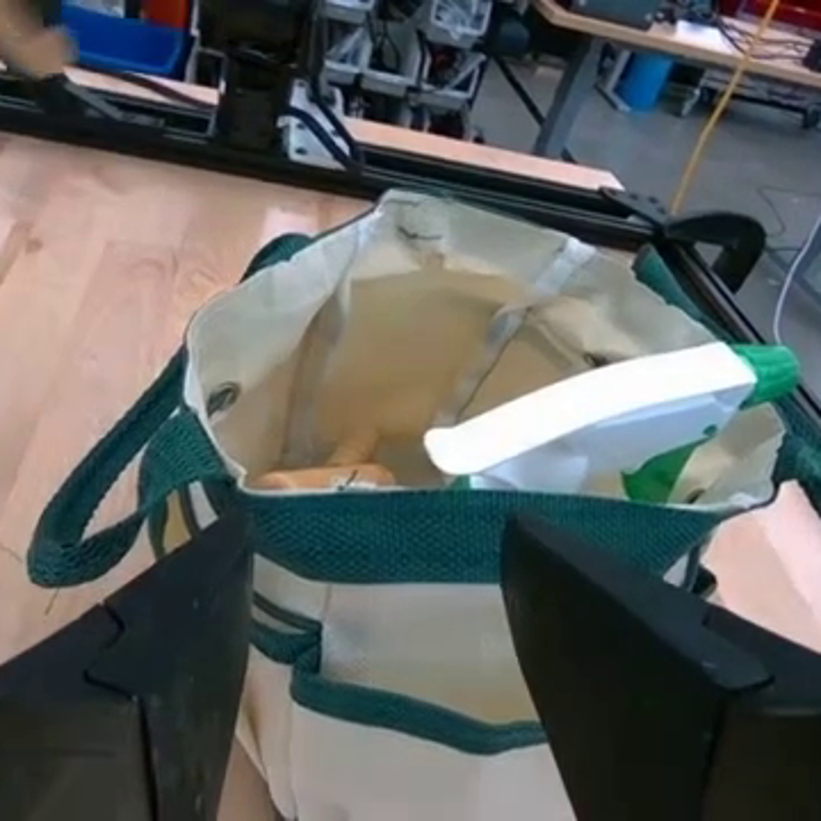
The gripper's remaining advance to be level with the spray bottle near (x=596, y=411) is 6.2 centimetres.
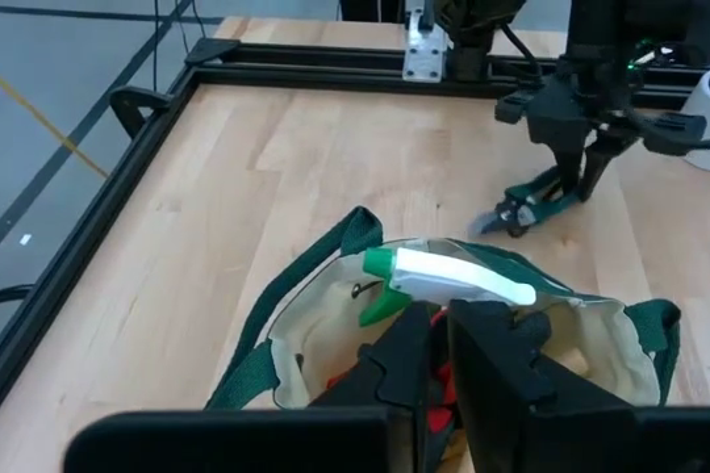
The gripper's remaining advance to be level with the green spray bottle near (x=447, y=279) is 9.9 centimetres.
